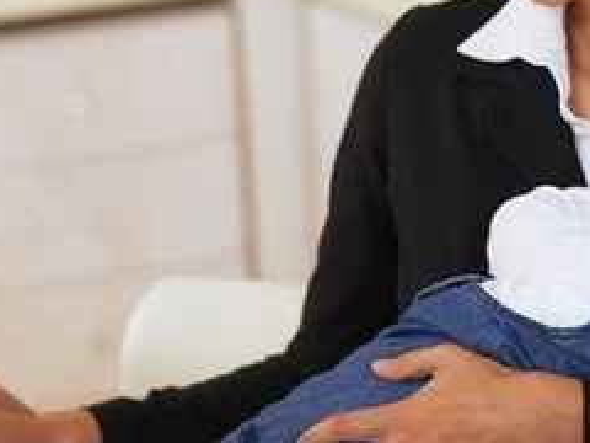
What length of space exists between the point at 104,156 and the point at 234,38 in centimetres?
26

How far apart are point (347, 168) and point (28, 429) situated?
37 centimetres

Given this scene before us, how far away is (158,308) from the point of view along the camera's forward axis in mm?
2663

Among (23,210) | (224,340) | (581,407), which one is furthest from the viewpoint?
(23,210)

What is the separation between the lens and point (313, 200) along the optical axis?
4.19 metres

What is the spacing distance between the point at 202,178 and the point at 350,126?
184cm

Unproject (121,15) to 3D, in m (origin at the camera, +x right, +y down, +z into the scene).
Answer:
(-0.25, -0.30, 4.07)

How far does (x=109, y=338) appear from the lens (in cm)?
419

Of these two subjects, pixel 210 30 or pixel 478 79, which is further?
pixel 210 30

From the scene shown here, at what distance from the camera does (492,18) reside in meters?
2.28

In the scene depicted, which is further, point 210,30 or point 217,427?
point 210,30

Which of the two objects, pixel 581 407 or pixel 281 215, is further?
pixel 281 215

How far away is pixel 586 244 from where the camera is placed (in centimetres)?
202

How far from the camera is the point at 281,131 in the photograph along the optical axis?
4.15 m

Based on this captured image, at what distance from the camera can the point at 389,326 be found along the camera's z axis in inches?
90.1

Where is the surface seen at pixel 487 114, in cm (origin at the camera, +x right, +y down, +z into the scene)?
(15, -8, 222)

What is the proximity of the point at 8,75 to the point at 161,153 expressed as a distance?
0.86 ft

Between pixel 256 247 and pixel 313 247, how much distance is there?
9 centimetres

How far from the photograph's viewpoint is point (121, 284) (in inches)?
165

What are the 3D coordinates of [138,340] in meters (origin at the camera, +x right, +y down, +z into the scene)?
(-0.15, 0.11, 2.67)

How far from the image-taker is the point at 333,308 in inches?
91.0

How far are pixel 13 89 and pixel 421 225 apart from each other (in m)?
1.87

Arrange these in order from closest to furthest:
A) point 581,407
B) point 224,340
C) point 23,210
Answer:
point 581,407, point 224,340, point 23,210
